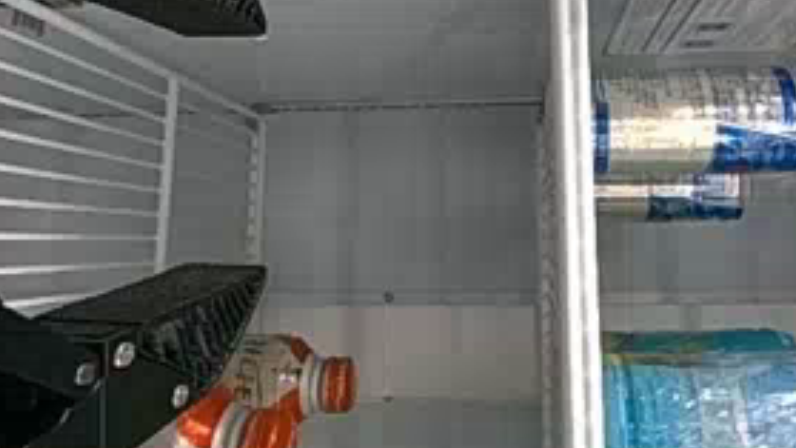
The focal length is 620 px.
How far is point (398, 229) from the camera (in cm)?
60.9
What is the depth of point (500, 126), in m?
0.612
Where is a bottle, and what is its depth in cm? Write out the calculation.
Position in the image: (238, 440)
Endpoints: (178, 438), (298, 438)
Size in pixels = 298 - 178 = 120 px
Actual size ≈ 5.9 cm
Distance = focal length * actual size / size in pixels = 620 * 5.9 / 120 = 30.5 cm
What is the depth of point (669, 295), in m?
0.581
